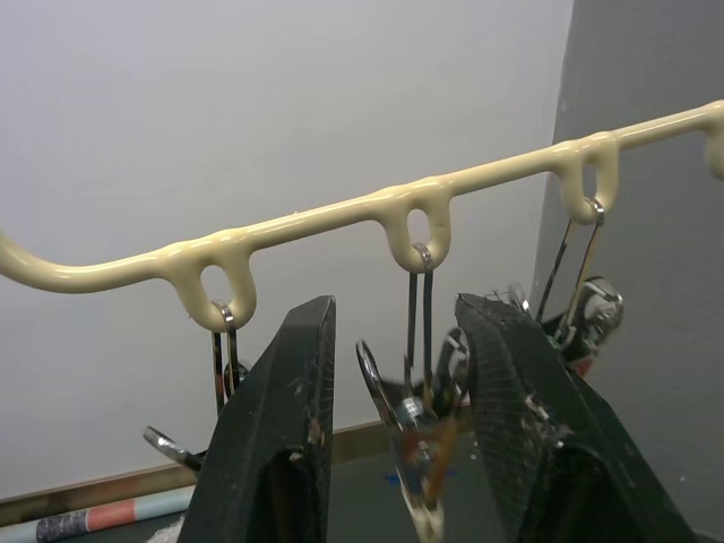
depth at pixel [112, 494] ... 94.7 cm
farther item, pixel [282, 338] vs pixel [421, 410] ... pixel [421, 410]
pixel [584, 46] camera range ... 75.3 cm
pixel [518, 417] camera range ... 6.7 cm
